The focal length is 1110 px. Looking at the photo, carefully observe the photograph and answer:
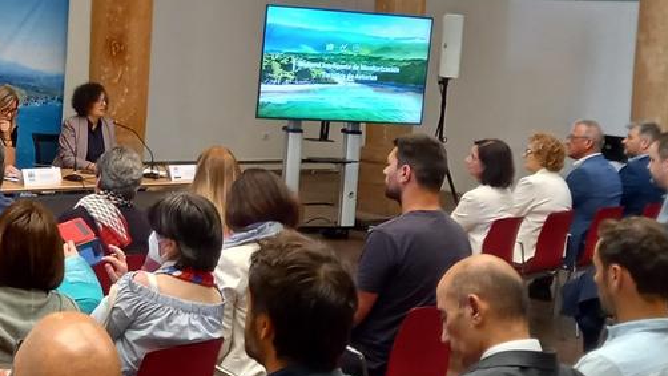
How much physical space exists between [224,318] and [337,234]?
6.13 meters

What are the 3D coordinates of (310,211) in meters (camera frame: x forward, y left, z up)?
(10.50, 0.23, -0.22)

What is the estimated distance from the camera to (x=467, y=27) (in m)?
12.8

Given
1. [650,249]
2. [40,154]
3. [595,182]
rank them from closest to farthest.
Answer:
[650,249] → [595,182] → [40,154]

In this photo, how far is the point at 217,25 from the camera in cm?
1197

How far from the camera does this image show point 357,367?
3693mm

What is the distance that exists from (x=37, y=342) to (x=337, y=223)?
7.87 metres

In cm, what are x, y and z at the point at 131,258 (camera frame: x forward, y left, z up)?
(416, 76, -27)

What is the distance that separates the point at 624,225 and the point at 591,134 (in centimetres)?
430

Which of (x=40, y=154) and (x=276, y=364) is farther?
(x=40, y=154)

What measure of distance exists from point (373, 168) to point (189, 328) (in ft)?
26.2

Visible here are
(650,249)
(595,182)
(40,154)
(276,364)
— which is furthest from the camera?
(40,154)

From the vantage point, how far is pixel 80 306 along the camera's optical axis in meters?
3.26

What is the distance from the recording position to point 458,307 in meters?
2.37

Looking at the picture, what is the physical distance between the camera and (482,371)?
2227 mm

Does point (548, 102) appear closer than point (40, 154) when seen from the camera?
No

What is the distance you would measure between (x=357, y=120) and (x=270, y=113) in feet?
2.74

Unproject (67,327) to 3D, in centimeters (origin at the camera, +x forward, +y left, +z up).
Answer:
(152, 37, -19)

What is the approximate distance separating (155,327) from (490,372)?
1.02 metres

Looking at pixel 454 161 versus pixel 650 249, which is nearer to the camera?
pixel 650 249

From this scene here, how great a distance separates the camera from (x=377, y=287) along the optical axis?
12.1 feet

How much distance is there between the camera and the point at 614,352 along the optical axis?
2.70 metres

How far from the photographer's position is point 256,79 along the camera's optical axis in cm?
1251
